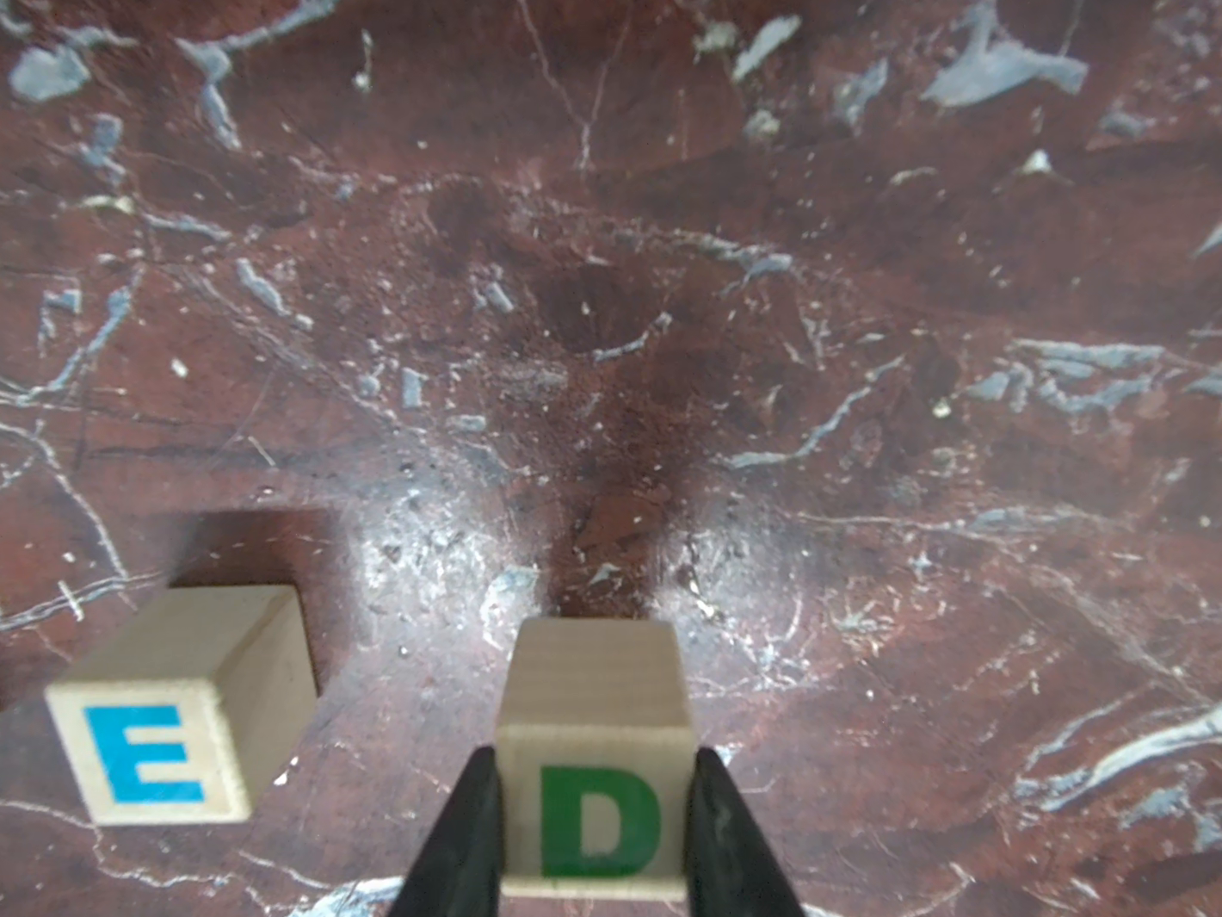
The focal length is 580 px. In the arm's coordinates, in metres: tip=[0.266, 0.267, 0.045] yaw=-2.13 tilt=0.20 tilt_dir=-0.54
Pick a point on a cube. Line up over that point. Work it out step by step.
Cube: at (597, 743)
Where the gripper would land: (597, 776)
Gap right in the image ≈ 0.000 m
Gap up in the image ≈ 0.013 m
Image right, in the arm's axes = (cos(yaw), sin(yaw)) = (cos(-2.13), sin(-2.13)) = (-0.531, -0.848)
Image up, in the arm's axes = (-sin(yaw), cos(yaw)) = (0.848, -0.531)
Move = gap right × image right + gap up × image up = 0.000 × (-0.531, -0.848) + 0.013 × (0.848, -0.531) = (0.011, -0.007) m
Target = tip + move = (0.266, 0.267) + (0.011, -0.007) = (0.277, 0.260) m
Length of the move = √(0.011² + (-0.007)²) = 0.013 m
Already lined up (within 0.02 m)? 0.013 < 0.02, so yes
